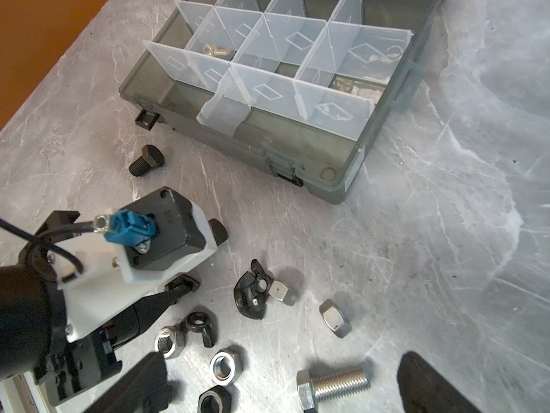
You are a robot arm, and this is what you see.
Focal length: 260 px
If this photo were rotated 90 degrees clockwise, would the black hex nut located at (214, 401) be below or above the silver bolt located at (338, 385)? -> above
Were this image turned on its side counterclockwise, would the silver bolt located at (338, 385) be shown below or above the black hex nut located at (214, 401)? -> above
